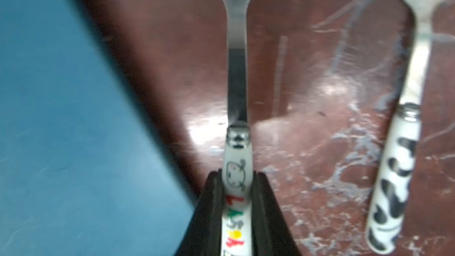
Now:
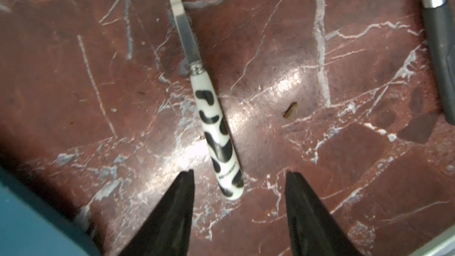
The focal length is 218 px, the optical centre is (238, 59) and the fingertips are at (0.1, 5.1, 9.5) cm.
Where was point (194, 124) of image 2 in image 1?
[363, 162]
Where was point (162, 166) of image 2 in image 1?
[308, 190]
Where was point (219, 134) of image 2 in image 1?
[404, 189]
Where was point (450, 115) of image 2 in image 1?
out of view
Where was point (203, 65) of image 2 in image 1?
[420, 111]
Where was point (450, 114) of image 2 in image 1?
out of view
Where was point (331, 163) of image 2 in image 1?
out of view
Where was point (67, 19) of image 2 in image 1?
[279, 16]
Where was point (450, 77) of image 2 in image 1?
out of view
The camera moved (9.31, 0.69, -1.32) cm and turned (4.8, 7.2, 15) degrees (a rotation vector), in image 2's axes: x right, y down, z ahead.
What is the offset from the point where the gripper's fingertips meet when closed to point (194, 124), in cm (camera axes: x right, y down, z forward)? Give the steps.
Same point in image 1: (363, 162)
Lens distortion: small
Corrected for the turn = (363, 162) rotated by (-4.8, -7.2, -15) degrees = (356, 145)
Parallax in x = 356 − 194 = 162 px
Pixels from centre = 356 − 238 = 118 px
Depth = (focal length × move right − pixels from centre × move ahead) ÷ parallax = (218 × 9.31 − 118 × (-1.32)) ÷ 162 = (2029.58 − (-155.76)) ÷ 162 = 2185.34 ÷ 162 = 13.5 cm
Right of the camera ≈ -2.7 cm
Down from the camera ≈ 3.8 cm
From the fingertips = (right, down, depth) − fingertips = (-2.7, 3.8, 13.5) − (0.1, 5.1, 9.5) = (-2.8, -1.3, 4.0) cm
Between the fingers? no
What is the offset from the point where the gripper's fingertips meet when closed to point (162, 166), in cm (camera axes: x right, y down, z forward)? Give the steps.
Same point in image 1: (308, 190)
Lens distortion: small
Corrected for the turn = (308, 190) rotated by (-4.8, -7.2, -15) degrees = (316, 190)
Parallax in x = 316 − 162 = 154 px
Pixels from centre = 316 − 238 = 78 px
Depth = (focal length × move right − pixels from centre × move ahead) ÷ parallax = (218 × 9.31 − 78 × (-1.32)) ÷ 154 = (2029.58 − (-102.96)) ÷ 154 = 2132.54 ÷ 154 = 13.8 cm
Right of the camera ≈ -4.8 cm
Down from the camera ≈ 6.3 cm
From the fingertips = (right, down, depth) − fingertips = (-4.8, 6.3, 13.8) − (0.1, 5.1, 9.5) = (-4.9, 1.2, 4.3) cm
Between the fingers? no
